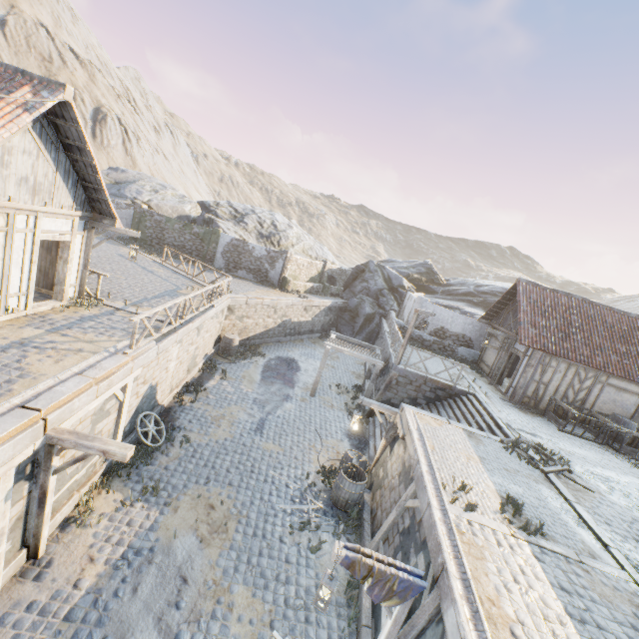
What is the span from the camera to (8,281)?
8352mm

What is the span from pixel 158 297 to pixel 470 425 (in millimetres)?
14727

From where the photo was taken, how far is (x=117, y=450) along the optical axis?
596 centimetres

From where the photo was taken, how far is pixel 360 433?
49.6ft

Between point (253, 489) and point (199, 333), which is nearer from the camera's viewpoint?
point (253, 489)

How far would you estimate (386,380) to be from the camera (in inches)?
635

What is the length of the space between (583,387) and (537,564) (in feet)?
41.3

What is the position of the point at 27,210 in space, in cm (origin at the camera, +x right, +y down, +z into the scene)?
(-756, -283, 827)

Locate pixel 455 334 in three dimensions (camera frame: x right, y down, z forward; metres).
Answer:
(9.36, 1.06, 21.94)

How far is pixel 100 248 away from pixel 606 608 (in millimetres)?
26333

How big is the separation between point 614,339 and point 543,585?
602 inches

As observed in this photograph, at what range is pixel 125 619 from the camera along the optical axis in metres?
6.04

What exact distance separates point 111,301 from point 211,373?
5.79 m

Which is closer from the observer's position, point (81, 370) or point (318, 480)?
point (81, 370)

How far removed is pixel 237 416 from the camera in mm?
13367

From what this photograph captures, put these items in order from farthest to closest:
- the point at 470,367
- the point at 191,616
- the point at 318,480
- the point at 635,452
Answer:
the point at 470,367 → the point at 635,452 → the point at 318,480 → the point at 191,616

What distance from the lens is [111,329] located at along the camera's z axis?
9.97 m

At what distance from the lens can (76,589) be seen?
625 cm

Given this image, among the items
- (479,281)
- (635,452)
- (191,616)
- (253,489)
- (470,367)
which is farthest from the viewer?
(479,281)

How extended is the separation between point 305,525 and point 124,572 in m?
4.45

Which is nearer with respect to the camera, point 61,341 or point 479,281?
point 61,341

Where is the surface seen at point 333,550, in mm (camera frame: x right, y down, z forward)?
(246, 3934, 5438)

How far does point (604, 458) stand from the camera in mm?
12500
